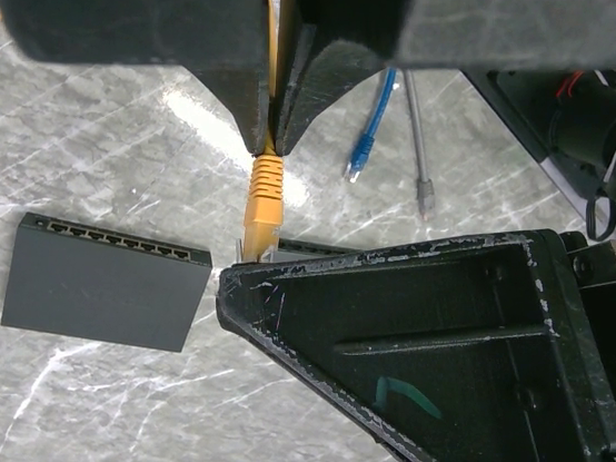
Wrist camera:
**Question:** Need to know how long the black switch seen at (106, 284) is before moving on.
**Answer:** 6.2 inches

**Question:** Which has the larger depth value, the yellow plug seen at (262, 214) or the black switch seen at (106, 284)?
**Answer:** The black switch

